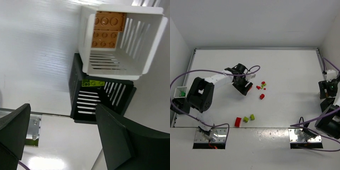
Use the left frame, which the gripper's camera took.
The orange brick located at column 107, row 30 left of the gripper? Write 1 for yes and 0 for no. 0
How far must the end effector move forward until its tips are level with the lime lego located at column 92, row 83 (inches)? 4.3 inches
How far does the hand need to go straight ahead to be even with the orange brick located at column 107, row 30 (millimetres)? 150 millimetres
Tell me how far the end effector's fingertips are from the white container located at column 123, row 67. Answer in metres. 0.118 metres
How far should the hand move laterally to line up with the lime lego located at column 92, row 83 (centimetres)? 6.0 centimetres right
